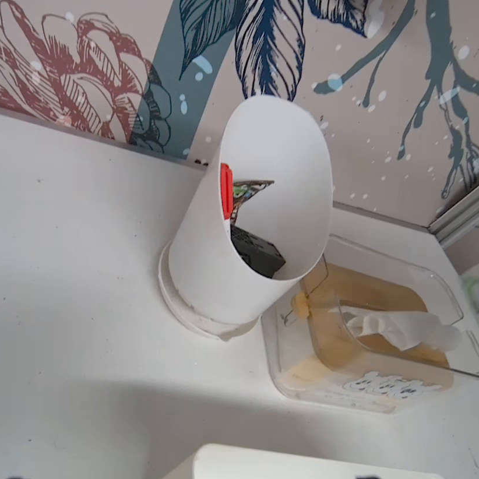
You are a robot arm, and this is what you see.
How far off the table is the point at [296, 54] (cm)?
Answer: Measured up from the table, the point at [296, 54] is at 15 cm.
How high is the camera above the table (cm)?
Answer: The camera is 30 cm above the table.
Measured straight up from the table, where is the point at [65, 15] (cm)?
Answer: The point at [65, 15] is 9 cm above the table.
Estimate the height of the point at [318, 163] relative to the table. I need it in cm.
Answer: The point at [318, 163] is 15 cm above the table.
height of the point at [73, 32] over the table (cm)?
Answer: Measured up from the table, the point at [73, 32] is at 8 cm.
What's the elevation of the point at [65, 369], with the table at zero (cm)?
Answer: The point at [65, 369] is 0 cm above the table.
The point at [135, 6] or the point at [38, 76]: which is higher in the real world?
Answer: Of the point at [135, 6] and the point at [38, 76], the point at [135, 6] is higher.
